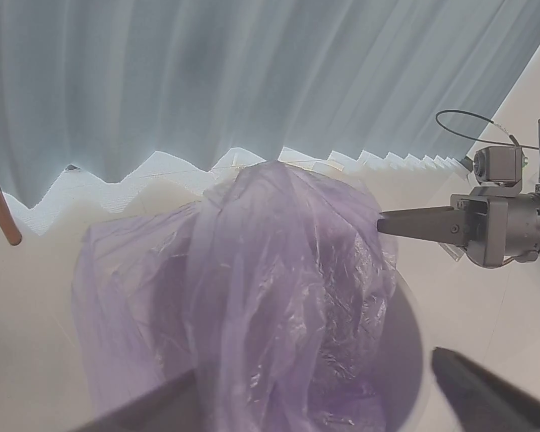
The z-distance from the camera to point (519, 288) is 68.1 cm.
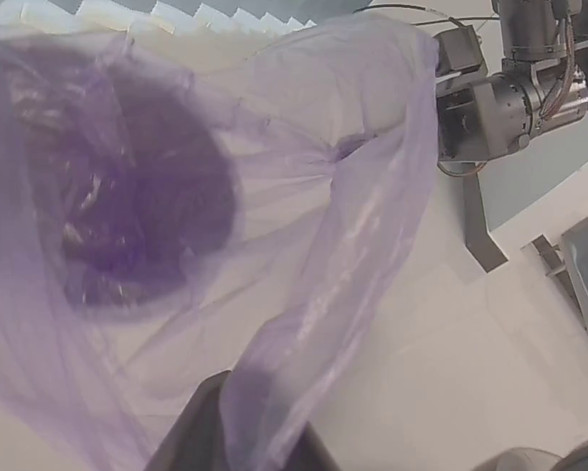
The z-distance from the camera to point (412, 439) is 59.0 cm.
